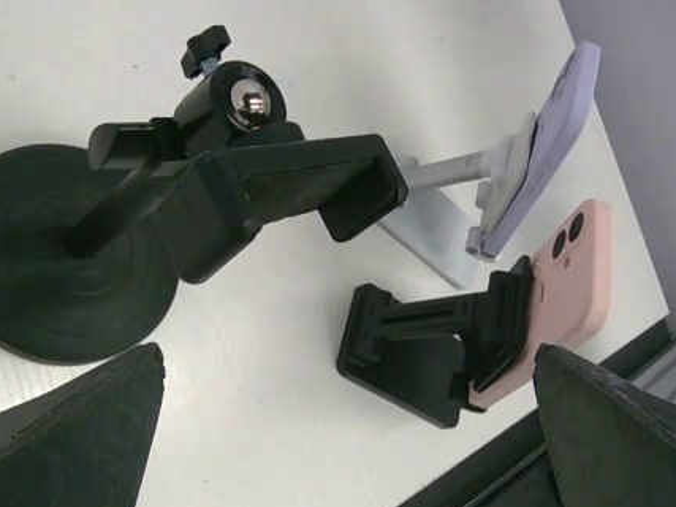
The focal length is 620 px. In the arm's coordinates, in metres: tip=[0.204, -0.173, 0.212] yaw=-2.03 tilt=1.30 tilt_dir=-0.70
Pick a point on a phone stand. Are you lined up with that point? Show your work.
Phone stand: pixel (420, 355)
Where the gripper would land, going straight down: (80, 429)
Error right in the image ≈ 0.226 m
Error up in the image ≈ 0.067 m
Image right, in the arm's axes = (cos(yaw), sin(yaw)) = (cos(-2.03), sin(-2.03)) = (-0.443, -0.896)
Image up, in the arm's axes = (-sin(yaw), cos(yaw)) = (0.896, -0.443)
Move = error right × image right + error up × image up = 0.226 × (-0.443, -0.896) + 0.067 × (0.896, -0.443) = (-0.040, -0.232) m
Target = tip + move = (0.204, -0.173) + (-0.040, -0.232) = (0.164, -0.405) m
Distance to move = √((-0.040)² + (-0.232)²) = 0.235 m
Lined up (within 0.02 m)? 0.235 ≥ 0.02, so no
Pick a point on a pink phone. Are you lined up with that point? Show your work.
Pink phone: pixel (570, 297)
Where the gripper would land, going straight down: (80, 429)
Error right in the image ≈ 0.170 m
Error up in the image ≈ 0.061 m
Image right, in the arm's axes = (cos(yaw), sin(yaw)) = (cos(-2.03), sin(-2.03)) = (-0.443, -0.896)
Image up, in the arm's axes = (-sin(yaw), cos(yaw)) = (0.896, -0.443)
Move = error right × image right + error up × image up = 0.170 × (-0.443, -0.896) + 0.061 × (0.896, -0.443) = (-0.021, -0.179) m
Target = tip + move = (0.204, -0.173) + (-0.021, -0.179) = (0.183, -0.352) m
Distance to move = √((-0.021)² + (-0.179)²) = 0.180 m
Lined up (within 0.02 m)? 0.180 ≥ 0.02, so no
